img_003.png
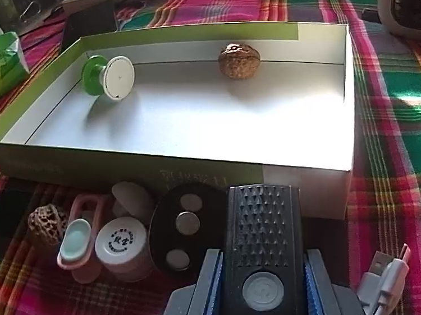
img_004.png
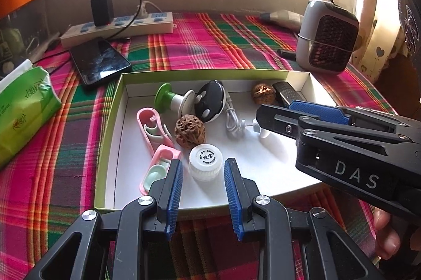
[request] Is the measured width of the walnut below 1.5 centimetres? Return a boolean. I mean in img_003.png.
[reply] false
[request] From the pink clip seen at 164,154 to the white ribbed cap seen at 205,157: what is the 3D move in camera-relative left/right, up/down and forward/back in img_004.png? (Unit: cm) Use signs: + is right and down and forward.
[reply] (3.3, 0.2, 0.1)
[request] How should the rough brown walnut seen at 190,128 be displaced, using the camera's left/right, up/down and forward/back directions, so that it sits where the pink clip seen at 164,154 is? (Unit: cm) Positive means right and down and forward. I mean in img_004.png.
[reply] (-2.0, 2.1, -0.9)
